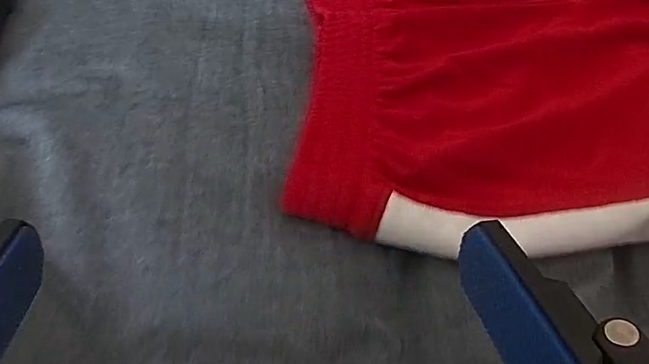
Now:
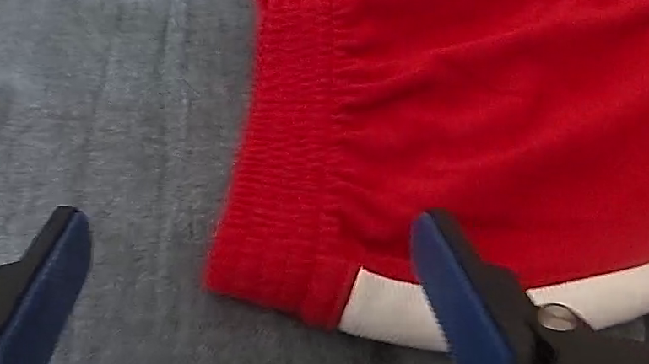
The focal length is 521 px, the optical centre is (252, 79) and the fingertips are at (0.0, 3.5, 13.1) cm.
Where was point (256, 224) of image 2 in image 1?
[316, 170]
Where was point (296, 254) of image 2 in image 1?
[346, 190]
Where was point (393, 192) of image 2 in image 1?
[417, 149]
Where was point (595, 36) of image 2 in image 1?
[578, 46]
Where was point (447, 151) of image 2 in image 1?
[458, 123]
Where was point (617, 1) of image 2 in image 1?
[600, 20]
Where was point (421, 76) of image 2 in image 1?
[439, 72]
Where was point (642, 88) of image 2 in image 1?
[615, 85]
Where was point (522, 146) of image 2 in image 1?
[516, 121]
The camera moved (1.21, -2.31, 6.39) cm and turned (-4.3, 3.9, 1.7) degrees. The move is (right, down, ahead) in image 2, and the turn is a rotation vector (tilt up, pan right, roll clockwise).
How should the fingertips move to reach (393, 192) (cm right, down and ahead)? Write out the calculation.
Match in image 1: (417, 149)
Lens distortion: small
Without the rotation = (417, 149) rotated by (4.3, -3.9, -1.7) degrees = (379, 104)
Parallax in y = 104 - 192 = -88 px
Pixels from centre = 104 - 79 = 25 px
Depth = (focal length * move down - pixels from centre * move ahead) / parallax = (521 * (-2.31) - 25 * 6.39) / (-88) = (-1203.51 - 159.75) / (-88) = -1363.26 / (-88) = 15.5 cm
Right of the camera ≈ 4.4 cm
Down from the camera ≈ 3.5 cm
Offset = (right, down, depth) - fingertips = (4.4, 3.5, 15.5) - (0.0, 3.5, 13.1) = (4.4, 0.0, 2.4) cm
Is that point where the fingertips would close? no
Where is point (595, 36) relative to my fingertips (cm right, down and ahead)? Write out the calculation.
Match in image 1: (578, 46)
Lens distortion: noticeable, but triangulation still works here
Without the rotation = (578, 46) rotated by (4.3, -3.9, -1.7) degrees = (531, 0)
Parallax in x = 531 - 595 = -64 px
Pixels from centre = 531 - 252 = 279 px
Depth = (focal length * move right - pixels from centre * move ahead) / parallax = (521 * 1.21 - 279 * 6.39) / (-64) = (630.41 - 1782.81) / (-64) = -1152.4 / (-64) = 18.0 cm
Right of the camera ≈ 14.1 cm
Down from the camera ≈ -1.8 cm
Offset = (right, down, depth) - fingertips = (14.1, -1.8, 18.0) - (0.0, 3.5, 13.1) = (14.1, -5.3, 4.9) cm
Is that point where the fingertips would close? no
